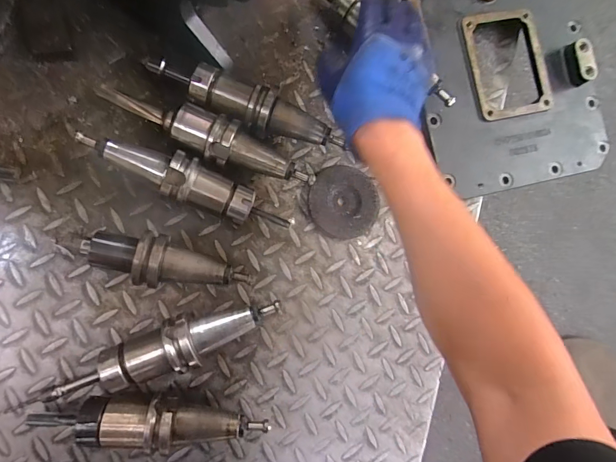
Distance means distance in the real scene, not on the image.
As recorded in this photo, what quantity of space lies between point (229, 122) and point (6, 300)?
12.34 inches

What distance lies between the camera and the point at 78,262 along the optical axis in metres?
0.39

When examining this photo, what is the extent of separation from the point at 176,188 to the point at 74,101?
17.3cm

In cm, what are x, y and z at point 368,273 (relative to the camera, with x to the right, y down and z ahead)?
(7.7, 5.6, 47.7)

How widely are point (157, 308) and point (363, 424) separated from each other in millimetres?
294

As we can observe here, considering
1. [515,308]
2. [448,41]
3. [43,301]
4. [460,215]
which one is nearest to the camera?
[515,308]

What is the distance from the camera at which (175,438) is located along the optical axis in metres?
0.35

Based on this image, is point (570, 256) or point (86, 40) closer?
point (86, 40)

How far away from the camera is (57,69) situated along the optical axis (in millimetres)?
414

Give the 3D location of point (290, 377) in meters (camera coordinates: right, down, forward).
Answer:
(-0.022, 0.181, 0.437)

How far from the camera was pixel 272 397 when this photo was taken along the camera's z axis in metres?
0.43

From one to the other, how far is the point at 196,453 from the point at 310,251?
0.28 m

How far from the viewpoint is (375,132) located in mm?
345

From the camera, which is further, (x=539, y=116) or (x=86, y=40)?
(x=539, y=116)

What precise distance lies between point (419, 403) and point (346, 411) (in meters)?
0.10

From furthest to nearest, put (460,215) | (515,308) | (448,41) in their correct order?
(448,41) > (460,215) > (515,308)

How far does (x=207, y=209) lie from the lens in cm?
40.0

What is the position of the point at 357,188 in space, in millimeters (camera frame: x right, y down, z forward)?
(63, -54, 481)

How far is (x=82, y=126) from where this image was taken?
0.41 meters

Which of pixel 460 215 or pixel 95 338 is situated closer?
pixel 460 215

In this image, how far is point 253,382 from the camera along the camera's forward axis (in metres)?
0.43

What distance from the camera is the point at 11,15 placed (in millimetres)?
408

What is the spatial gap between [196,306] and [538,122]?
527mm
